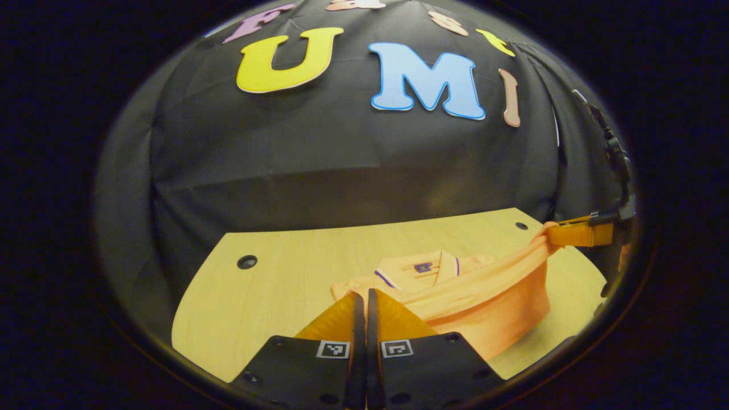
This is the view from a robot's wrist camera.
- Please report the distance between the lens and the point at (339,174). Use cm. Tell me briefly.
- Looks like 49.0 centimeters.
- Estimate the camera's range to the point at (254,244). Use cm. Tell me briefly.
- I'd say 43.4 centimeters.
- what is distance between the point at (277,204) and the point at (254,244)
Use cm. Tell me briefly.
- Around 15.3 centimeters, point to point.
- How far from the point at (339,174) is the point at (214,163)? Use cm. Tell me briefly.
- My estimate is 41.6 centimeters.
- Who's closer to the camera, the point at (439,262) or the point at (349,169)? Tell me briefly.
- Closer: the point at (439,262)
